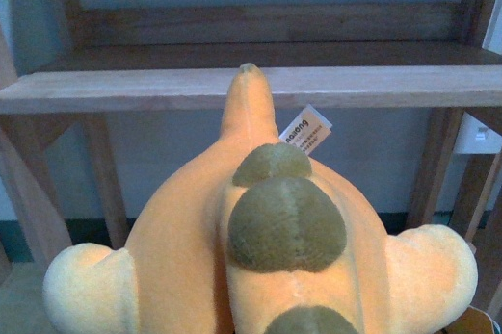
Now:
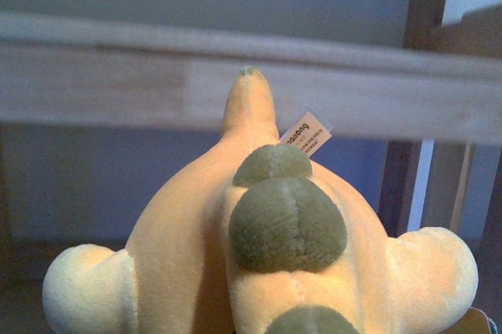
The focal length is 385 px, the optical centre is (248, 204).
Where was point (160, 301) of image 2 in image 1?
moved
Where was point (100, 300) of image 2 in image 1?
moved
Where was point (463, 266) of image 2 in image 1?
moved
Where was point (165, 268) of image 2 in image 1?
moved
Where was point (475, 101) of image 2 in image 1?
out of view
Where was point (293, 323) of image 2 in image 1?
on the gripper
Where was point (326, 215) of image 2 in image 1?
moved
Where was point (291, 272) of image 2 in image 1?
moved
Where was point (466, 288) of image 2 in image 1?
moved
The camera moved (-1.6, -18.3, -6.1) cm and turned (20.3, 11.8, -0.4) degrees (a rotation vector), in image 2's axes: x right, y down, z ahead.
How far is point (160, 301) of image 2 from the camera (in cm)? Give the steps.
Same point in image 1: it moved, so can't triangulate
Depth ≈ 12.7 cm
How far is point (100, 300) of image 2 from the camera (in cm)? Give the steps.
Same point in image 1: it moved, so can't triangulate
Depth ≈ 13.7 cm
